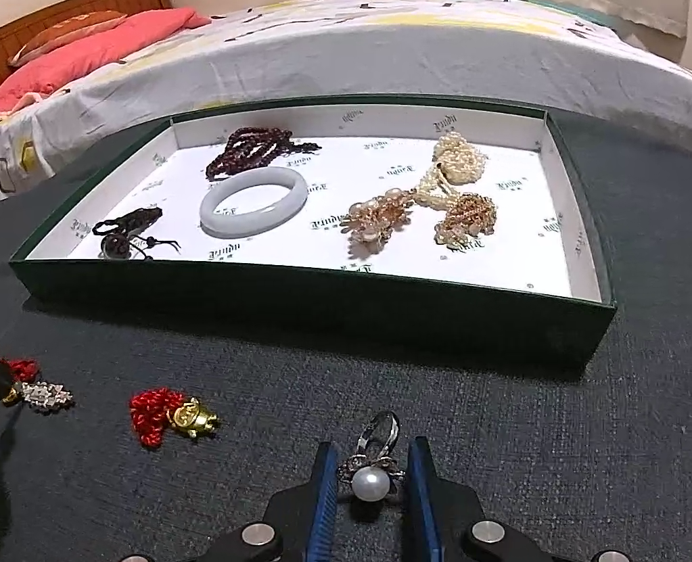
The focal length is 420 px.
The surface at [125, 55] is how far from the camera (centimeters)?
108.2 cm
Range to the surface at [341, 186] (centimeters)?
26.1 cm
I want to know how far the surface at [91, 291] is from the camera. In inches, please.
7.7 in
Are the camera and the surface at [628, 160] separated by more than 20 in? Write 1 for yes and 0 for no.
0
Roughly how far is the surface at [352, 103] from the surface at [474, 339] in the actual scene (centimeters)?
23.2 cm
